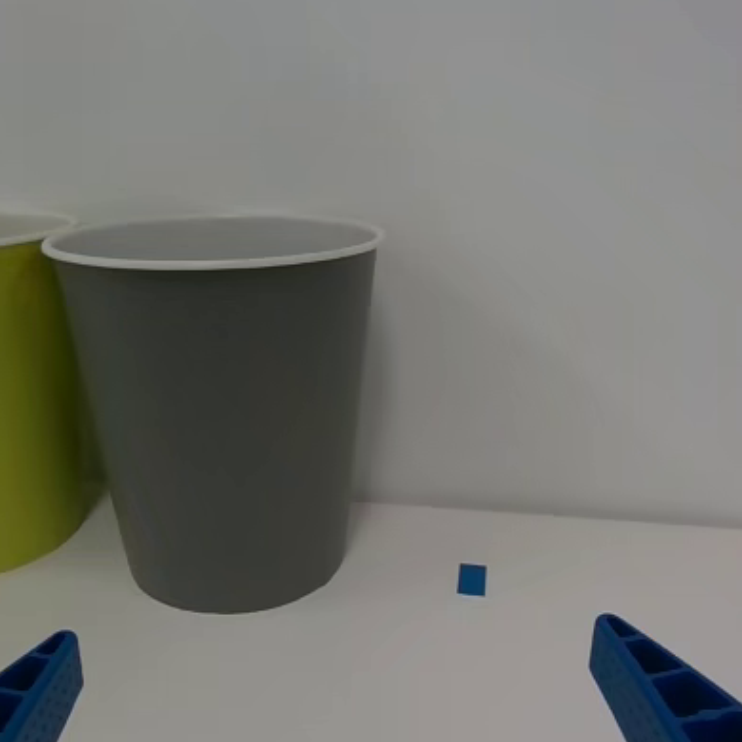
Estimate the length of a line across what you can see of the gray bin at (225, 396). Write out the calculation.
Actual size ≈ 28.4 cm
Edge pixels: (212, 219), (212, 611)
Size in the image = 611 - 219 = 392 px
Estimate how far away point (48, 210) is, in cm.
58.3
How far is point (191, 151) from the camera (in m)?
0.548
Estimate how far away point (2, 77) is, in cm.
54.7
